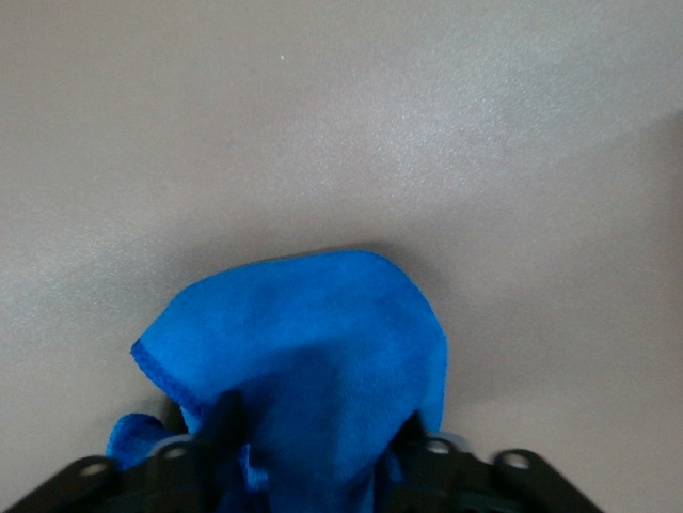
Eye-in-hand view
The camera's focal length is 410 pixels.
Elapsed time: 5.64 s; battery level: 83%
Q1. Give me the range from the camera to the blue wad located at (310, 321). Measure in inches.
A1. 5.3 inches

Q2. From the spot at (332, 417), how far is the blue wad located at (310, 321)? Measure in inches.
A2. 1.2 inches

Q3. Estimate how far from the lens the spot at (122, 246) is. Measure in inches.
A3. 6.0 inches

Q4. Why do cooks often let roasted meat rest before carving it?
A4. Resting helps the meat keep more of its juices when it is cut.

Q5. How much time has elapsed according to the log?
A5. The elapsed time is 5.64 s.

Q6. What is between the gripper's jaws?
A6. A soft blue cloth is between the gripper's jaws.

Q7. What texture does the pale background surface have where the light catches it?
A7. Fine, slightly shiny grain

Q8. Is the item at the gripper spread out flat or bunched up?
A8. Bunched up

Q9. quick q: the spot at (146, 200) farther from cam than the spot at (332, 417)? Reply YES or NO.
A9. YES

